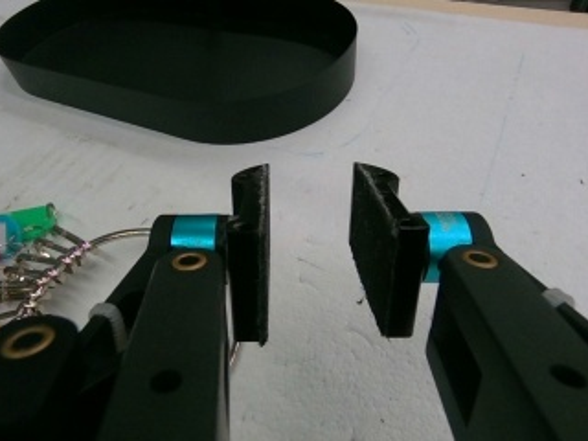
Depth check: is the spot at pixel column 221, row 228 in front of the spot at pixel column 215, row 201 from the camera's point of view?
Yep.

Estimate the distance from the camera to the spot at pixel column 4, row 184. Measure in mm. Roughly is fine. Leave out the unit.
230

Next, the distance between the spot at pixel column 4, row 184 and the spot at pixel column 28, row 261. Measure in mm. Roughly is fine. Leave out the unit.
78

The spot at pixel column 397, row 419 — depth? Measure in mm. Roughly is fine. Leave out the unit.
134

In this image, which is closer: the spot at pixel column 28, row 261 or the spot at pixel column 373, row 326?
spot at pixel column 373, row 326

